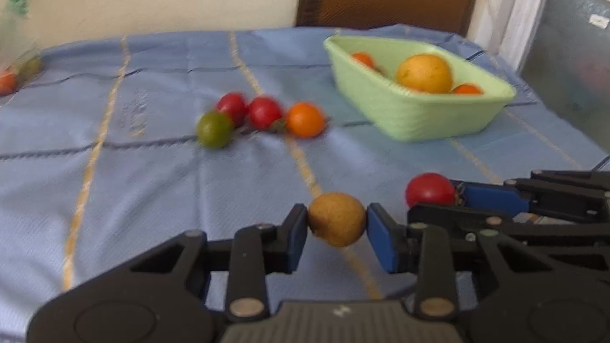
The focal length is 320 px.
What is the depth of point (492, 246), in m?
0.086
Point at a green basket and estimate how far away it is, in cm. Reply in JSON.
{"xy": [406, 115], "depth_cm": 25.9}
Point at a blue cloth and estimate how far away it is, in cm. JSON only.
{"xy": [157, 185], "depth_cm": 18.0}
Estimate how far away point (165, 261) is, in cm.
7.9
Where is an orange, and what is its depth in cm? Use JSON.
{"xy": [421, 72], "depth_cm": 31.2}
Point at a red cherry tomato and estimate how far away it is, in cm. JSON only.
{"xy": [428, 187], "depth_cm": 16.6}
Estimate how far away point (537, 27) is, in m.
0.550
